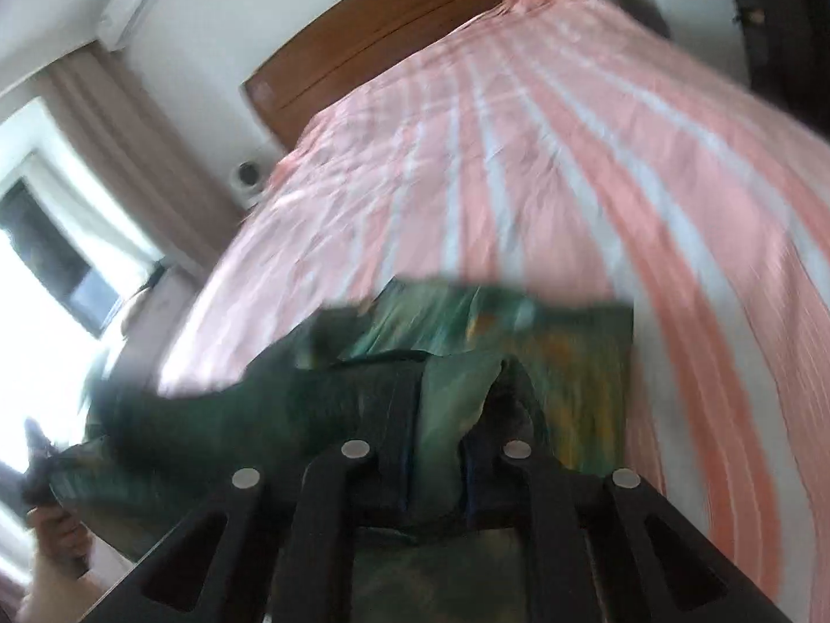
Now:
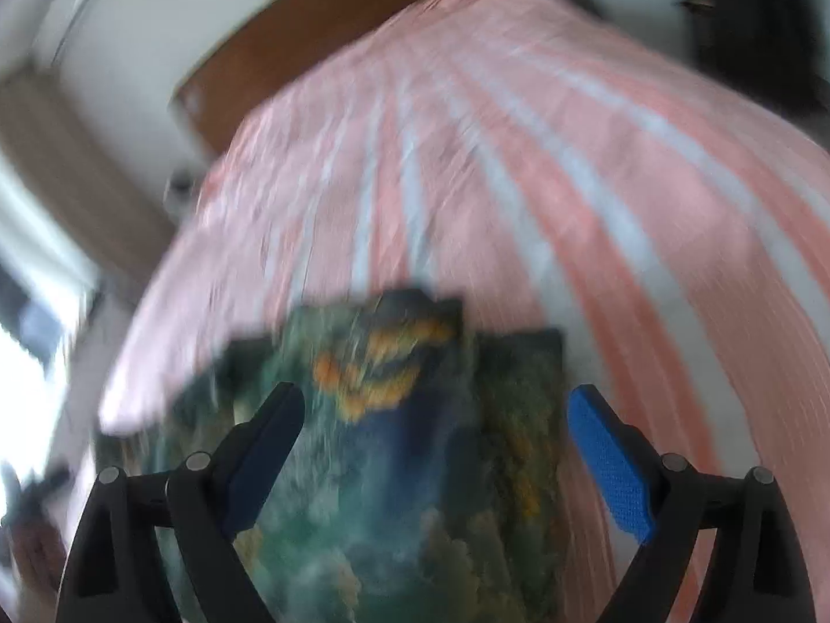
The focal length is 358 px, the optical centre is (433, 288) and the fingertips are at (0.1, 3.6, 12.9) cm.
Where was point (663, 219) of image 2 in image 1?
[717, 226]
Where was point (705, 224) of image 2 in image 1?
[752, 232]
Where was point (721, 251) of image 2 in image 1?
[765, 256]
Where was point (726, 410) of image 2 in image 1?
[764, 391]
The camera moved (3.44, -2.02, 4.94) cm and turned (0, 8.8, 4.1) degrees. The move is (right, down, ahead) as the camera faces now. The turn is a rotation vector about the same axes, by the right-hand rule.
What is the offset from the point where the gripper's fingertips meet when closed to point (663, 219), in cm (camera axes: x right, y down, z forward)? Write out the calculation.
In image 1: (717, 226)
Lens distortion: too large to triangulate
Depth by eye ≈ 25.6 cm
Right of the camera ≈ 19.6 cm
Down from the camera ≈ -5.9 cm
From the fingertips = (right, down, depth) − fingertips = (19.6, -5.9, 25.6) − (0.1, 3.6, 12.9) = (19.5, -9.5, 12.7) cm
Between the fingers? no
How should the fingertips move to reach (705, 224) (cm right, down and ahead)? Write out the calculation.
In image 1: (752, 232)
Lens distortion: too large to triangulate
Depth by eye ≈ 22.9 cm
Right of the camera ≈ 22.5 cm
Down from the camera ≈ -5.3 cm
From the fingertips = (right, down, depth) − fingertips = (22.5, -5.3, 22.9) − (0.1, 3.6, 12.9) = (22.4, -8.9, 10.0) cm
Between the fingers? no
